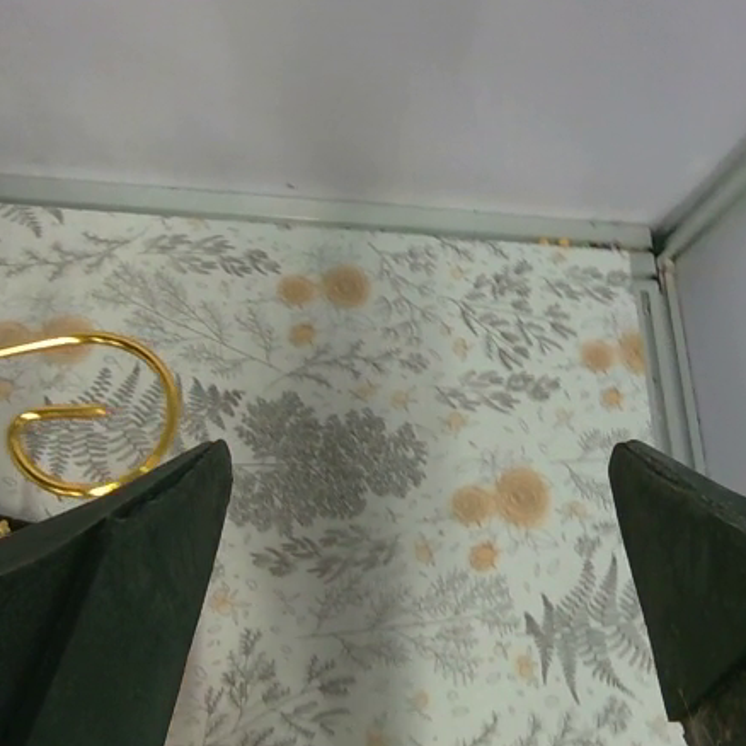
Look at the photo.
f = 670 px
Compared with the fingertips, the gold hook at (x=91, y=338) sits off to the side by 10 in left.
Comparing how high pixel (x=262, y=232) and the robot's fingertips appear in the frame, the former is higher.
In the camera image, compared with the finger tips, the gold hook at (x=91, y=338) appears higher.
